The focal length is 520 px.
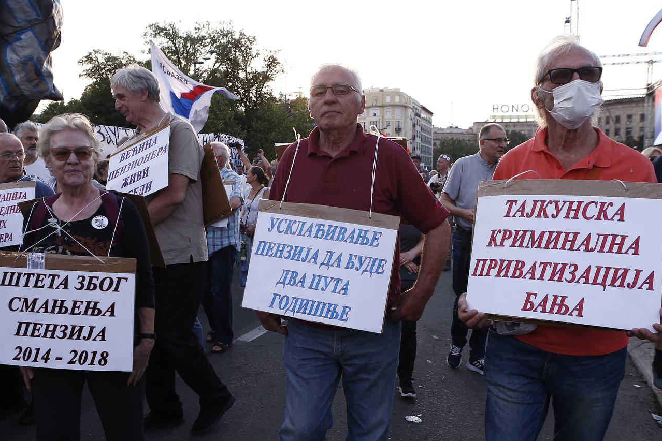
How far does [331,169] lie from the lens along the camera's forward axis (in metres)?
2.32

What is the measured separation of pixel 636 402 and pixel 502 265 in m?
3.01

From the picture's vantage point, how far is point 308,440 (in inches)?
88.3

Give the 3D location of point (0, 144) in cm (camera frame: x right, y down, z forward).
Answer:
(-228, -52, 361)

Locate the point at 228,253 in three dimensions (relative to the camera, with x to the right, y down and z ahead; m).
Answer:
(-1.05, 0.34, 5.36)

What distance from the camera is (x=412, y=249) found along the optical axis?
3.85 metres

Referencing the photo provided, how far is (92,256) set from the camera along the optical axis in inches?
87.0

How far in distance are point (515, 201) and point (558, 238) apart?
0.66ft

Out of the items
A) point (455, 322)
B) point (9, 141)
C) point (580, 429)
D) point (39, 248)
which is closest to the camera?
point (580, 429)

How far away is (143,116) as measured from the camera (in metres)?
3.34

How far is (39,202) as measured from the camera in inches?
95.2

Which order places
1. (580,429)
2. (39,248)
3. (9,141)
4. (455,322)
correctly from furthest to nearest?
1. (455,322)
2. (9,141)
3. (39,248)
4. (580,429)

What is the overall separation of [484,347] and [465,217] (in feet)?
4.15

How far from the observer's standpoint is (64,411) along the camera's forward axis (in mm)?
2213

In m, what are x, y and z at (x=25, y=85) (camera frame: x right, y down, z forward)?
(-3.07, -1.36, 5.27)

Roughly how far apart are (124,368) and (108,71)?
4859cm

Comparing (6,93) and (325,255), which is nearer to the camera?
(325,255)

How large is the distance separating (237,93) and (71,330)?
1708 inches

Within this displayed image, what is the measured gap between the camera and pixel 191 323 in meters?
3.30

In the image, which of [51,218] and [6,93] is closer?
[51,218]

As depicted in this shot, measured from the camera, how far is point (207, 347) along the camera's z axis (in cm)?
523

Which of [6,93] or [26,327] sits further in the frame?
[6,93]

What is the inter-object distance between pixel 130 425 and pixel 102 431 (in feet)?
4.90
